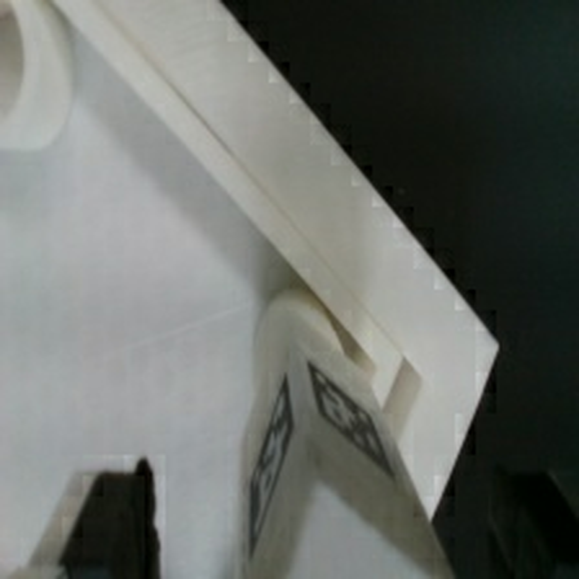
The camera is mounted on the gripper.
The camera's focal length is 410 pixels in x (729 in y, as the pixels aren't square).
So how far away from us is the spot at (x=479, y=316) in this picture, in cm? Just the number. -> 16.9
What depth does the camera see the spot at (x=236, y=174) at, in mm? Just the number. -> 128
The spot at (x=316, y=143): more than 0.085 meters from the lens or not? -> Yes
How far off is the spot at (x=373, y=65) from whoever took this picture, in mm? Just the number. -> 156
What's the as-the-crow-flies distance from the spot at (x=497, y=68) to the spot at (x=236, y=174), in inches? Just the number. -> 4.2
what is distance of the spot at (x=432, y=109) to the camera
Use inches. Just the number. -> 6.3
